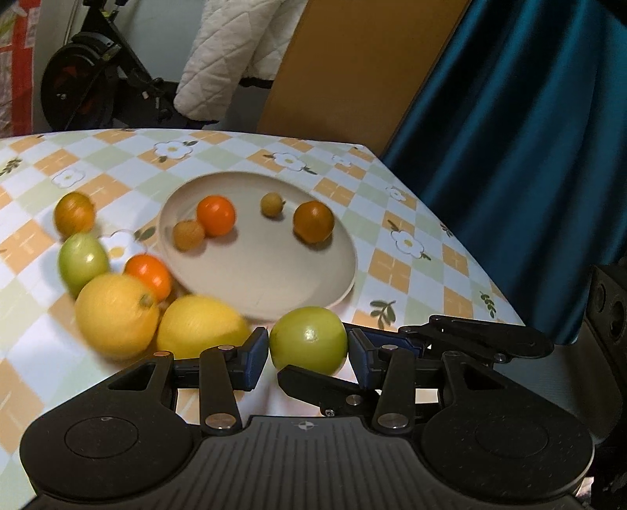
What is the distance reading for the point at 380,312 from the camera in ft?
0.971

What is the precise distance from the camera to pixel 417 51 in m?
0.488

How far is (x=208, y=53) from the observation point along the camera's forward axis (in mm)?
586

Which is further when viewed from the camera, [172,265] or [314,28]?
[314,28]

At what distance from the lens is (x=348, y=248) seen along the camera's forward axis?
12.13 inches

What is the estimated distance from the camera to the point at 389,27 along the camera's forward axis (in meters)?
0.453

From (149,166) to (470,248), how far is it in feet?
2.080

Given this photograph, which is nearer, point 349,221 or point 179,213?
point 179,213

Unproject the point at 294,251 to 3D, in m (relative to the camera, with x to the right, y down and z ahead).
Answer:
(-0.013, -0.015, 0.304)

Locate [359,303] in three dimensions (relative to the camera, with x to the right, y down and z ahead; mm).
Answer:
(53, 38, 293)

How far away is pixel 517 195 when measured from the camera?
1.557 ft

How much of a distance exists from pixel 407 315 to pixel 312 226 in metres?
0.141

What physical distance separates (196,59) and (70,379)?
0.792 meters

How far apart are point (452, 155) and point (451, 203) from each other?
0.108 metres

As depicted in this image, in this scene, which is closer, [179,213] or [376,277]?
[179,213]

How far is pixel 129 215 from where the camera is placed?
0.256 meters

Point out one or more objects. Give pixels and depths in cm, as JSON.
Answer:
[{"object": "green fruit", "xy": [310, 337], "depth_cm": 14.4}]

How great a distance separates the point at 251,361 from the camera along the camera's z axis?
108 millimetres
